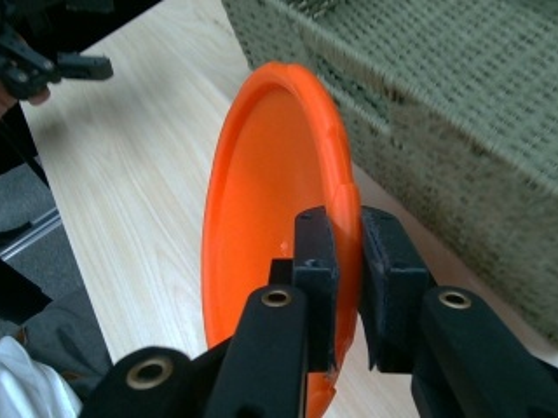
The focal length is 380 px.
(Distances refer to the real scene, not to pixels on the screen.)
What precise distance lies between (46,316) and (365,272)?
1.571 ft

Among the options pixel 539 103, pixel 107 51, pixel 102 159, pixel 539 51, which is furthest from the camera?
pixel 107 51

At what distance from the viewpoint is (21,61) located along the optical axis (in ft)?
1.101

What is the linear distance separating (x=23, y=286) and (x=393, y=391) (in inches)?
21.30

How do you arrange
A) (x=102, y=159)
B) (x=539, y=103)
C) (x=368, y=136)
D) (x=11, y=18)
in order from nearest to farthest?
(x=368, y=136) → (x=539, y=103) → (x=11, y=18) → (x=102, y=159)

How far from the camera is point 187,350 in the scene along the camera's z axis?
285 millimetres

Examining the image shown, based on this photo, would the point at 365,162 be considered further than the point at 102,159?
No

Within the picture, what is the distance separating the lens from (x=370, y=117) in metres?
0.244

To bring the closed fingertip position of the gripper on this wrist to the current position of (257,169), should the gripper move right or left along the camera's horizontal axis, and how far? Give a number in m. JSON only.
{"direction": "left", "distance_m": 0.029}

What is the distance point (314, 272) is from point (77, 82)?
543 millimetres

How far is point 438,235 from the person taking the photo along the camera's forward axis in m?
0.263

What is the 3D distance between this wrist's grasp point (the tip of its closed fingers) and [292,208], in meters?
0.084

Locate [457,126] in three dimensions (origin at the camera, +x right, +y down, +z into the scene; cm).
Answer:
(8.3, -3.8, 17.0)

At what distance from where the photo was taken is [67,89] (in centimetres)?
50.9

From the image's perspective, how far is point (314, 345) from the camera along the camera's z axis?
76mm

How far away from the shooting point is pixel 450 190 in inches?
8.25

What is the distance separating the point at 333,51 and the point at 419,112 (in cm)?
7.0

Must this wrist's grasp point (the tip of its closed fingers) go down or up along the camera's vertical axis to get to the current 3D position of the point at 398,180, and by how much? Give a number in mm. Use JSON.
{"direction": "up", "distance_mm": 27}

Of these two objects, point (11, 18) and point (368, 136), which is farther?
point (11, 18)

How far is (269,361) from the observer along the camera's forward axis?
0.054m

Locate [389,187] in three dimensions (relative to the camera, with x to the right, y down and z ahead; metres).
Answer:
(0.085, -0.017, 0.284)

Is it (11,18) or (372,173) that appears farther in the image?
(11,18)

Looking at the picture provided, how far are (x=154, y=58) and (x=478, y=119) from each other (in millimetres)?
389

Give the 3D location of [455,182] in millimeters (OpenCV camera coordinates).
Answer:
(96, -15, 199)

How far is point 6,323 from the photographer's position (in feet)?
4.161

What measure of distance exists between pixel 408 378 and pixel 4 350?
419 mm

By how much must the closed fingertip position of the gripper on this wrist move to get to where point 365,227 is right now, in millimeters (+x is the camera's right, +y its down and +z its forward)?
(4, -2, -21)
